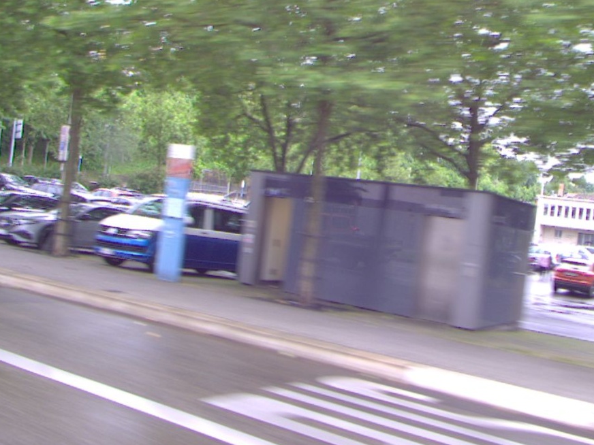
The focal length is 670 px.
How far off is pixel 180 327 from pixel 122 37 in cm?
419

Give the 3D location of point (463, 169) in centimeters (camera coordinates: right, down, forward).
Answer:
(655, -204, 2593)

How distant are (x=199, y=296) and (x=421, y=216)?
4.53 m

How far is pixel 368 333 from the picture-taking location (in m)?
10.1

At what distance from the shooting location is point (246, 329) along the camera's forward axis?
909cm

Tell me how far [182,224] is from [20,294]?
147 inches

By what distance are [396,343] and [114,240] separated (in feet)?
29.9

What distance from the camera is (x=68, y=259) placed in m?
17.1

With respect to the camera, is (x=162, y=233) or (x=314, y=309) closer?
(x=314, y=309)

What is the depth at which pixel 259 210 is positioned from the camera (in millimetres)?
15920

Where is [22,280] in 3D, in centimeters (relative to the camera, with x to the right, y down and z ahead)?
(-461, 96, 1213)

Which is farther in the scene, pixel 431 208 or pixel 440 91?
pixel 431 208

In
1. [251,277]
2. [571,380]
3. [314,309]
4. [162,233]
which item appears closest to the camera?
[571,380]

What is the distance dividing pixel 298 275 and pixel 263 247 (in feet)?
4.86

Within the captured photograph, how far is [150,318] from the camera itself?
1006cm

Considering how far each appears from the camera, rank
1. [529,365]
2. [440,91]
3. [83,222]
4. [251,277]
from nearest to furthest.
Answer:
1. [529,365]
2. [440,91]
3. [251,277]
4. [83,222]

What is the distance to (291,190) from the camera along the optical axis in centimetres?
1544

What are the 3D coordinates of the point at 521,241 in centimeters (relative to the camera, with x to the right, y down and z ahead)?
(489, 39, 1418)

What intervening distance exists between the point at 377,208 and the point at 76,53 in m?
7.71

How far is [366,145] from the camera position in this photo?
28.9 meters

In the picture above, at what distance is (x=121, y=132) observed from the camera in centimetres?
5698

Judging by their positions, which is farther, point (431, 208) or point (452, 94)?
point (431, 208)

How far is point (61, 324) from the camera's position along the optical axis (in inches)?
354
